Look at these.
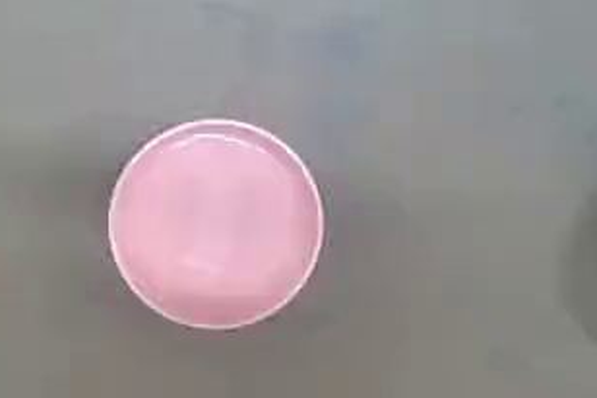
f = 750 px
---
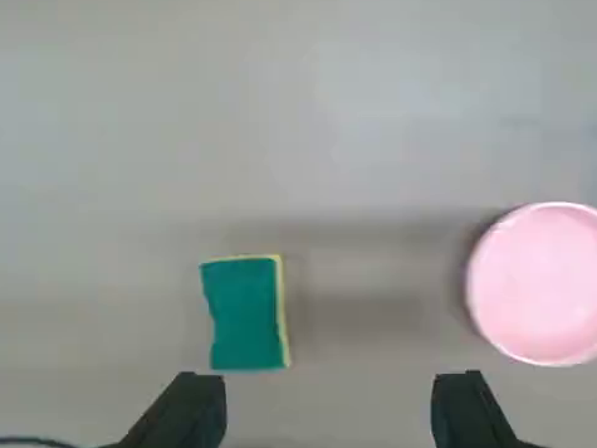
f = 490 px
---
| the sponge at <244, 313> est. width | 67 mm |
